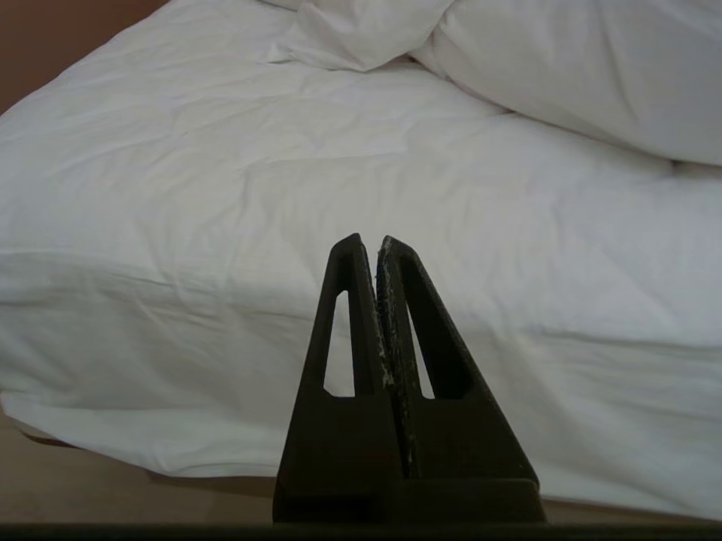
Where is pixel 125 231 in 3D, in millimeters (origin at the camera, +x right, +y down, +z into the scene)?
(-218, -36, 438)

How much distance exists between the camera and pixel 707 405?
1.387ft

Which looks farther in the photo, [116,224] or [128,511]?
[128,511]

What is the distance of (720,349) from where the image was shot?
1.300 feet

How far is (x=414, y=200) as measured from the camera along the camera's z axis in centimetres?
46.0

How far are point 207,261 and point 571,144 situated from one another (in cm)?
40.7

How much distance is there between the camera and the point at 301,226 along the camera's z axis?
17.25 inches

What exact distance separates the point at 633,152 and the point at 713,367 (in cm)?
24.6

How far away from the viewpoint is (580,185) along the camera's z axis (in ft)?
1.607

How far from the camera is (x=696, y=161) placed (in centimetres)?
48.1

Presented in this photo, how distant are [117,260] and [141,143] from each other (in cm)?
16.2

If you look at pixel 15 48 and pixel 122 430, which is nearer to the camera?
pixel 122 430

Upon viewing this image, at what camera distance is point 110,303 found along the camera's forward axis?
1.461 feet

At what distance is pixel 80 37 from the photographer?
1.765 meters

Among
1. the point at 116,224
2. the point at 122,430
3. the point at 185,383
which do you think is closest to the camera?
the point at 116,224

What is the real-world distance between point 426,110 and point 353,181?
0.621ft

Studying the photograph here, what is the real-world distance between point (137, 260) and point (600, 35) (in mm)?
467

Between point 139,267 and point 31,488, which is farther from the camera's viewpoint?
point 31,488

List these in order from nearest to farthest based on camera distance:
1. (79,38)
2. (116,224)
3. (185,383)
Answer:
(116,224) → (185,383) → (79,38)

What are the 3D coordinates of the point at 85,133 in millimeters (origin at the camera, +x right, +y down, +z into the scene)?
(-314, -155, 539)

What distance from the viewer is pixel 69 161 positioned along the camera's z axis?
49.7cm

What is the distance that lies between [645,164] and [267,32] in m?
0.609

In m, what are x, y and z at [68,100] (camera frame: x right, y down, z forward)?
(-0.374, -0.217, 0.604)
